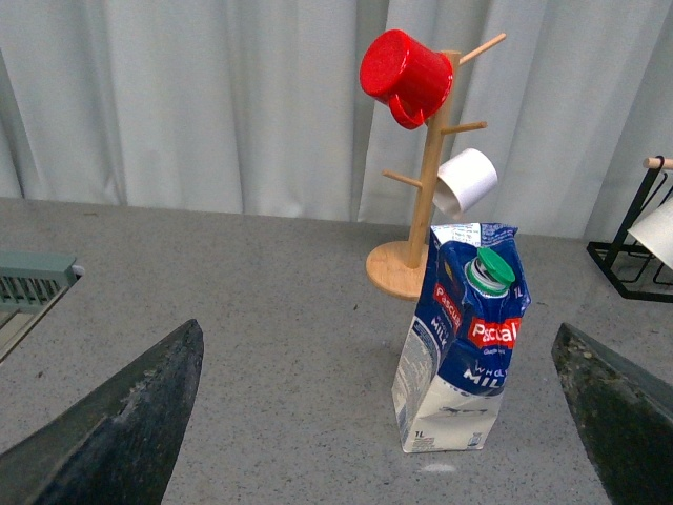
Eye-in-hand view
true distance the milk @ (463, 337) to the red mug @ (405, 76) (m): 0.250
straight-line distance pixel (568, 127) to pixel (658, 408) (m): 0.651
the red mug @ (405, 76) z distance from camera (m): 0.392
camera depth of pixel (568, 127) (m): 0.613
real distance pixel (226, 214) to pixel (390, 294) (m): 0.328
